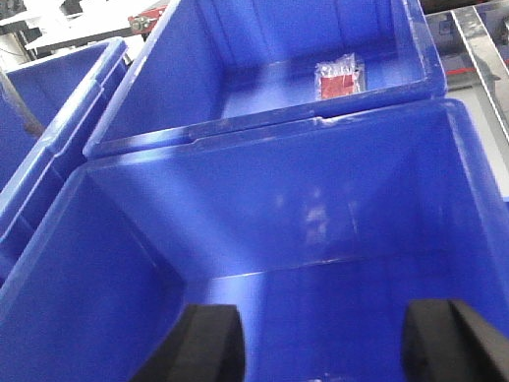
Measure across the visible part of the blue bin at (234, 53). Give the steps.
Physical span ≈ 34.7 cm
Endpoints: (129, 72), (426, 21)
Span in pixels = √((426 − 129)² + (72 − 21)²) = 301 px
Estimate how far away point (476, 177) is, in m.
0.324
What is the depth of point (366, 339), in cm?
44.3
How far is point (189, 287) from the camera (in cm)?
53.3
